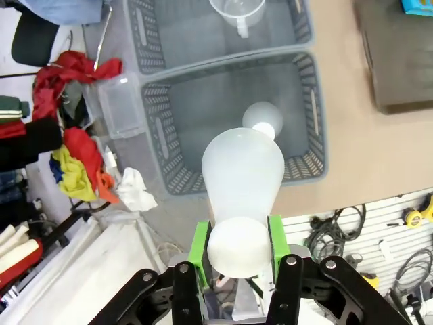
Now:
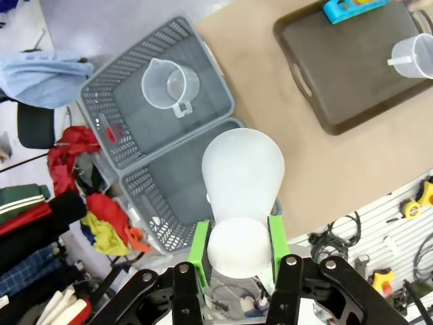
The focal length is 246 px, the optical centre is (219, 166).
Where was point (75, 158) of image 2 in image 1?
[64, 85]
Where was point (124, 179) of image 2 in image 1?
[144, 89]
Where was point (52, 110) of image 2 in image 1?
[57, 26]
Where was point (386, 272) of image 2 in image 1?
[371, 277]
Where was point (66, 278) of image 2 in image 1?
[22, 214]
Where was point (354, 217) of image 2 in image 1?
[361, 211]
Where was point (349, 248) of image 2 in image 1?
[346, 243]
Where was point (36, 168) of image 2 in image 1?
[19, 88]
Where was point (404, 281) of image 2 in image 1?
[390, 289]
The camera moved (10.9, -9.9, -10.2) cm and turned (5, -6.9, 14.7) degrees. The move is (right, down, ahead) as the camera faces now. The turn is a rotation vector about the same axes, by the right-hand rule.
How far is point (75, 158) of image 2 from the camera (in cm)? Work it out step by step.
In image 1: (64, 85)
Lens distortion: too large to triangulate
Depth ≈ 154.6 cm
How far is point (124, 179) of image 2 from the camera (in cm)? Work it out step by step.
In image 1: (144, 89)
Lens distortion: too large to triangulate
Depth ≈ 54.1 cm
